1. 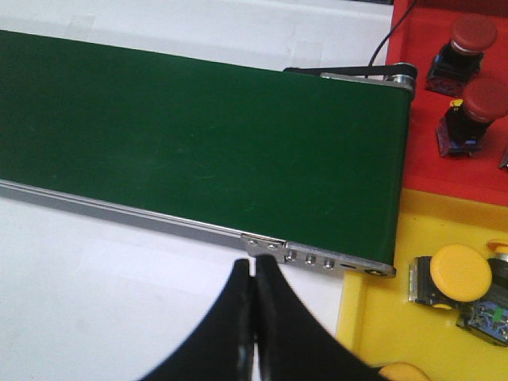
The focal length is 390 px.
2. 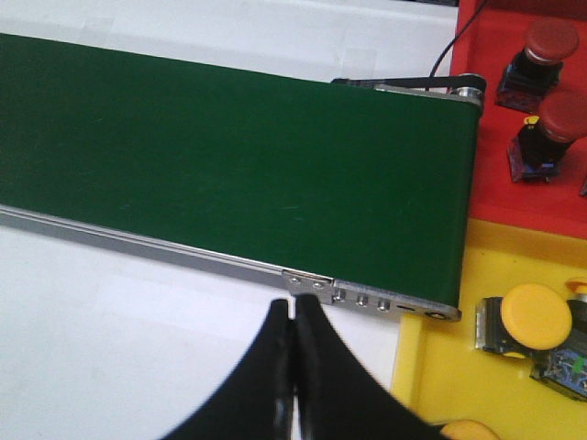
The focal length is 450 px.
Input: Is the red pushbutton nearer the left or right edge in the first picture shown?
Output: right
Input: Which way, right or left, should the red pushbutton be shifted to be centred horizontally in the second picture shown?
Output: left
